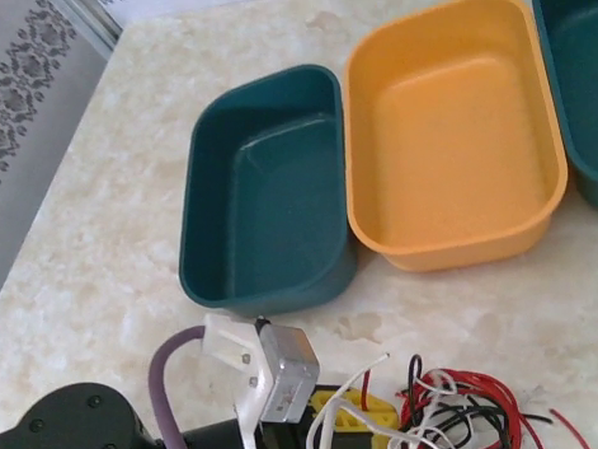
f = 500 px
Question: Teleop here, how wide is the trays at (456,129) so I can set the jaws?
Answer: 0.163 meters

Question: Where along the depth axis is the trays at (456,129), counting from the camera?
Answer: 0.467 meters

